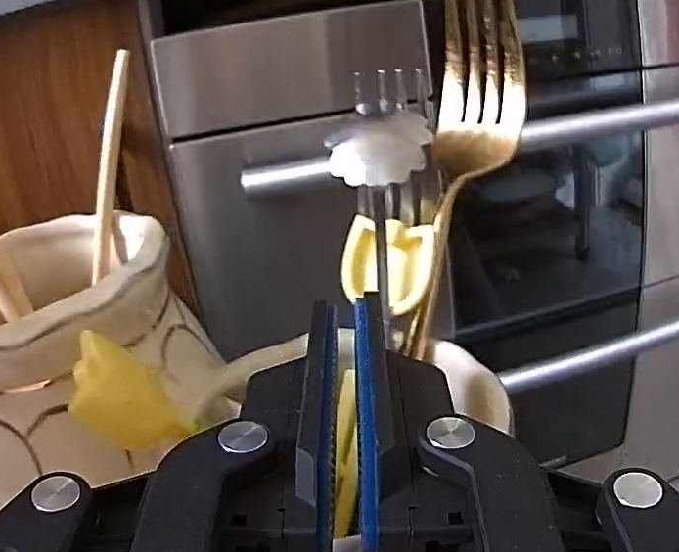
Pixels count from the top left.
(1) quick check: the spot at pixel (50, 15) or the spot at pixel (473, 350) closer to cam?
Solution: The spot at pixel (50, 15).
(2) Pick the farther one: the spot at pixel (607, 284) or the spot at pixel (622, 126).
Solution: The spot at pixel (607, 284).
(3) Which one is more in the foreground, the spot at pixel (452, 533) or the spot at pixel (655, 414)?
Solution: The spot at pixel (452, 533).
